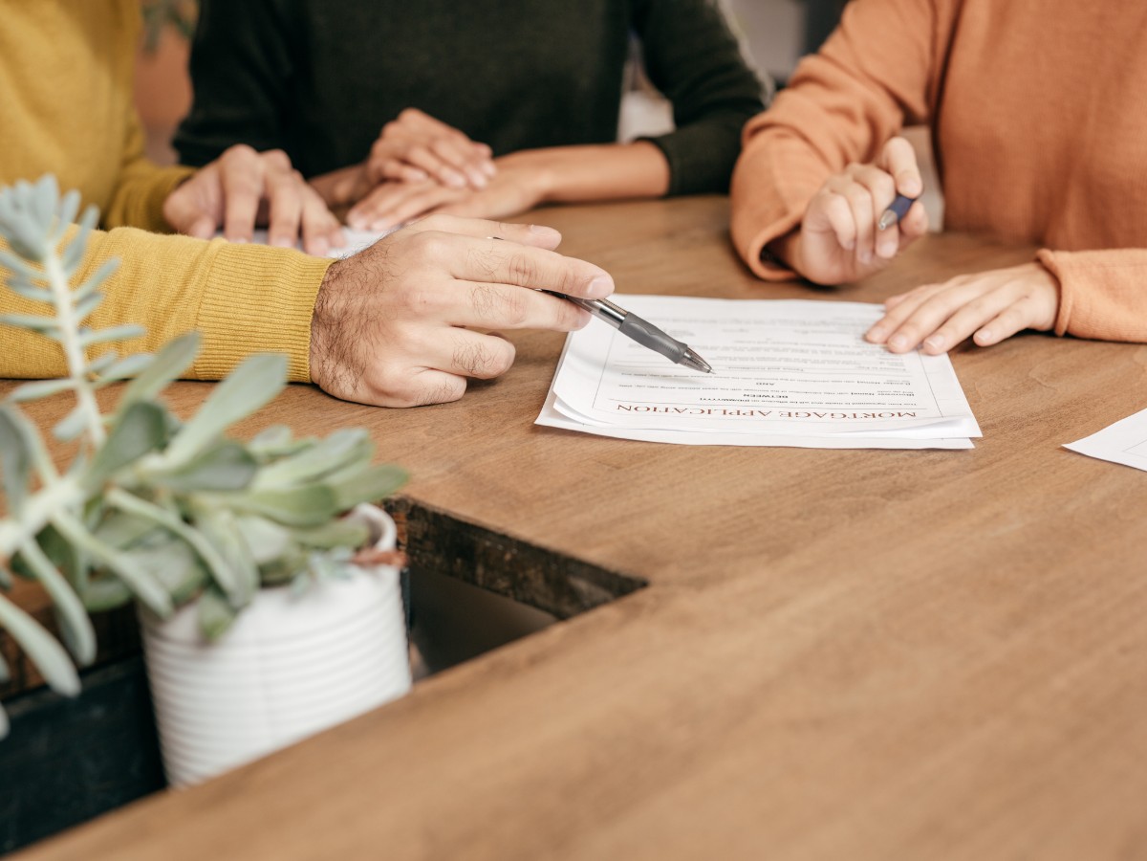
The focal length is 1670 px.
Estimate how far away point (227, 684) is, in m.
0.638
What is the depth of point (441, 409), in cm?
88.1
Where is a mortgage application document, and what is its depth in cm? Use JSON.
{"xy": [758, 379], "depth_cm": 90.9}
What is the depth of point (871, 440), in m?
0.835
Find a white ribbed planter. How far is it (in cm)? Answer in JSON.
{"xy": [277, 668], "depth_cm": 63.5}
